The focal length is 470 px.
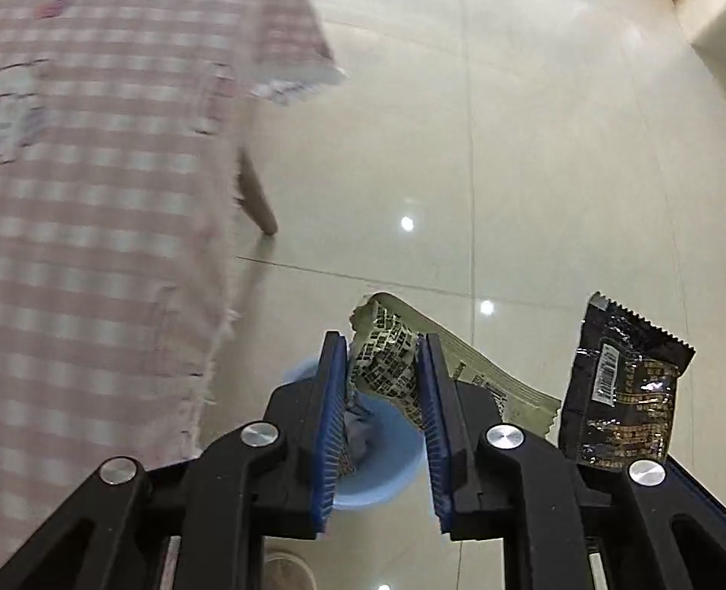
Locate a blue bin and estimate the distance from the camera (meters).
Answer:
(373, 485), 0.716 meters

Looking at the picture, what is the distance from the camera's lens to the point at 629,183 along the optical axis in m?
1.327

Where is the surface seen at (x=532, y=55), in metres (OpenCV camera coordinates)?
(0.596, -0.827, 1.405)

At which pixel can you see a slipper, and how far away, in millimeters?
(289, 589), 745 millimeters

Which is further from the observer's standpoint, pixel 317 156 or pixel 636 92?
pixel 636 92

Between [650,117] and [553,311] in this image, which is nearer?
[553,311]

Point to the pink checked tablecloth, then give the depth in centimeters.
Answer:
(77, 220), 21.1 centimeters

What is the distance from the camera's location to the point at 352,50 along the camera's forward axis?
1.209m

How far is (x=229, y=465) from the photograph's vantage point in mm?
70

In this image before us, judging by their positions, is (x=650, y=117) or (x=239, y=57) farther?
(x=650, y=117)

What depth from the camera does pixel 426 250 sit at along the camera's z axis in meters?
1.072

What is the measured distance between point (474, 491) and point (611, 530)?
0.025m

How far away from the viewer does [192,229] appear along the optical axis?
0.774 feet

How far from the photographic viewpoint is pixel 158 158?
0.760ft

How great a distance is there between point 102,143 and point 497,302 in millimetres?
976

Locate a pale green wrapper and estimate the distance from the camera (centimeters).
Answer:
(383, 354), 13.6 centimeters

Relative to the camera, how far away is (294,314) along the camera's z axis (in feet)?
3.137

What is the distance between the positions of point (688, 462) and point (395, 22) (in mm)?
1645

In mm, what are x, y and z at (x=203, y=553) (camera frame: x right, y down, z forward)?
(-21, 34, 52)

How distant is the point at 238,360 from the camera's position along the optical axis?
35.51 inches

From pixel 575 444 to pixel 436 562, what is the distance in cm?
90.1
